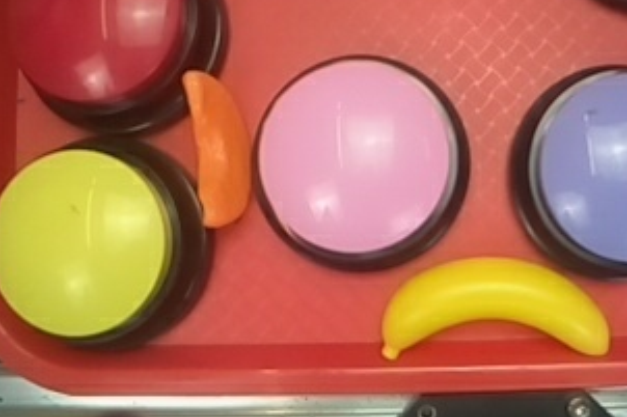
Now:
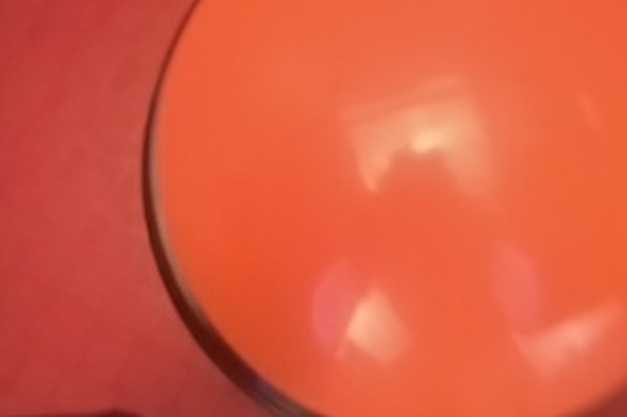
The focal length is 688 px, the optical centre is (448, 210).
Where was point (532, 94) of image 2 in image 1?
out of view
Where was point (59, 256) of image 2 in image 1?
out of view
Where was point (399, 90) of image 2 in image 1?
out of view
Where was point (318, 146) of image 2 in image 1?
out of view
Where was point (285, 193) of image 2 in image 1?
out of view
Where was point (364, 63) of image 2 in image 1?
out of view
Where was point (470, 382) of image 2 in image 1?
out of view
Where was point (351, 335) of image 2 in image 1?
out of view
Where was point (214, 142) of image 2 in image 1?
out of view
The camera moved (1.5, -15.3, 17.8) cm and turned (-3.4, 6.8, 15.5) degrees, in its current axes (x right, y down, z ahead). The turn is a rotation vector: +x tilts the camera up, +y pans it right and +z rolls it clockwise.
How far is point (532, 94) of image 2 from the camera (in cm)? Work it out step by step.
In image 1: out of view, so can't triangulate
Depth by eye: about 8.2 cm
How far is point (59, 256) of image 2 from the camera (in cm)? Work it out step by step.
In image 1: out of view, so can't triangulate
Depth by eye: about 11.0 cm
